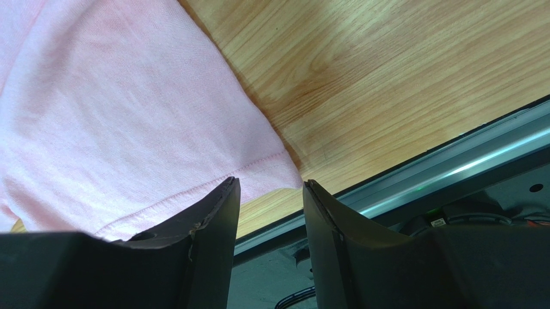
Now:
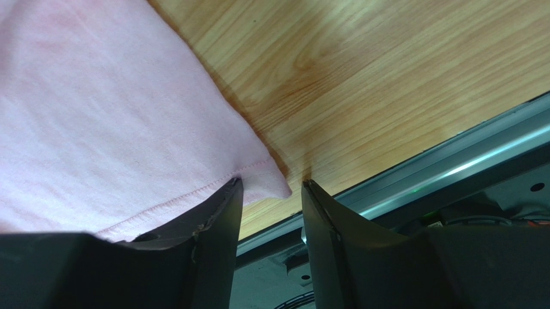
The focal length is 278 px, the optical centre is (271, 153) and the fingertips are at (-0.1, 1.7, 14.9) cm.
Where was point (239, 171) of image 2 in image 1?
[255, 163]
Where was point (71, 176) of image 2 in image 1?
[106, 163]
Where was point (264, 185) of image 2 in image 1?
[278, 176]
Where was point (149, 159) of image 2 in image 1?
[176, 148]
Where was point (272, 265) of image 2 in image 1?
[282, 258]
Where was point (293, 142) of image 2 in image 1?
[306, 138]
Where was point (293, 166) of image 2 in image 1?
[306, 161]
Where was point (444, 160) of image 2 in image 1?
[448, 160]
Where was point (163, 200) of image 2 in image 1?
[185, 188]
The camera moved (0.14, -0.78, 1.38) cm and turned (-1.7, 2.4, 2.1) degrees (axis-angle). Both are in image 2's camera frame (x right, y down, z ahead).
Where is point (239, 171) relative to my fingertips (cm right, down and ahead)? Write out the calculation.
Match in image 1: (255, 163)
Lens distortion: small
Corrected for the turn = (255, 163) rotated by (1.7, -2.4, -2.1) degrees = (244, 156)
Disparity in y = 156 - 171 = -15 px
Pixels from centre = 156 - 153 = 3 px
Depth = (focal length · move down - pixels from centre · move ahead) / disparity = (278 · (-0.78) - 3 · 1.38) / (-15) = (-216.84 - 4.14) / (-15) = -220.98 / (-15) = 14.7 cm
Right of the camera = (x - centre x) · depth / focal length = (239 - 271) · 14.7 / 278 = -1.7 cm
Down from the camera = (y - centre y) · depth / focal length = (171 - 153) · 14.7 / 278 = 1.0 cm
From the fingertips = (right, down, depth) - fingertips = (-1.7, 1.0, 14.7) - (-0.1, 1.7, 14.9) = (-1.6, -0.7, -0.2) cm
Between the fingers? yes
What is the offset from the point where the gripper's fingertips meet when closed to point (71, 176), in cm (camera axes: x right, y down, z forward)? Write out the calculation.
Match in image 1: (106, 163)
Lens distortion: small
Corrected for the turn = (106, 163) rotated by (1.7, -2.4, -2.1) degrees = (90, 161)
Disparity in x = 90 - 71 = 19 px
Pixels from centre = 90 - 271 = -181 px
Depth = (focal length · move right - pixels from centre · move ahead) / disparity = (278 · 0.14 - (-181) · 1.38) / 19 = (38.92 - (-249.78)) / 19 = 288.7 / 19 = 15.2 cm
Right of the camera ≈ -11.1 cm
Down from the camera ≈ 1.3 cm
From the fingertips = (right, down, depth) - fingertips = (-11.1, 1.3, 15.2) - (-0.1, 1.7, 14.9) = (-11.0, -0.4, 0.3) cm
Between the fingers? no
